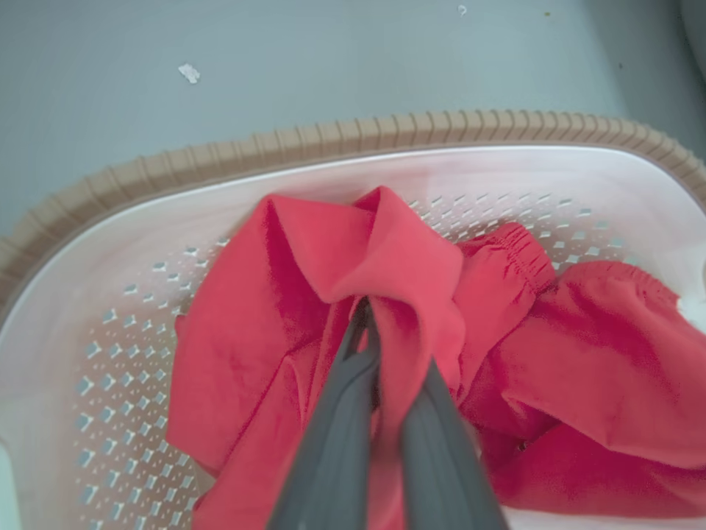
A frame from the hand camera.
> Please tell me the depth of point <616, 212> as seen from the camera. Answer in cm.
~16.5 centimeters
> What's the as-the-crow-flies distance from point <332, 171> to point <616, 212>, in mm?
~140 millimeters
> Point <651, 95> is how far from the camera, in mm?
~310 millimeters
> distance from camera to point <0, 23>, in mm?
~300 millimeters
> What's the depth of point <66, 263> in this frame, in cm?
~14.4 centimeters
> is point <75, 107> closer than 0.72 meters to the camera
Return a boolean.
true
